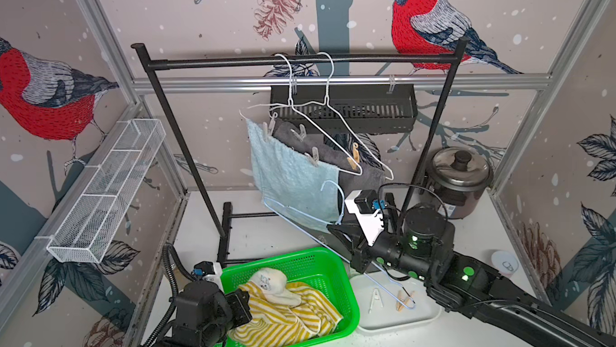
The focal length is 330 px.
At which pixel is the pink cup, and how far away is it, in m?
(507, 263), 0.957 m
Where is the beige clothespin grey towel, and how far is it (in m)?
(301, 136), 0.818 m
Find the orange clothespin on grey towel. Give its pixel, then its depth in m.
(355, 150), 0.744 m
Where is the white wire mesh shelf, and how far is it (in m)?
(97, 211), 0.755 m
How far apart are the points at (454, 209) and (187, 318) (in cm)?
84.6
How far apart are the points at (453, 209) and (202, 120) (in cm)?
86.0
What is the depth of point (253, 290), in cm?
76.6
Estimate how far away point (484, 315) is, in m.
0.480
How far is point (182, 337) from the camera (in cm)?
53.9
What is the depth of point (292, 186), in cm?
88.6
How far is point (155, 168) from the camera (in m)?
1.121
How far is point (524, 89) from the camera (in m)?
0.982
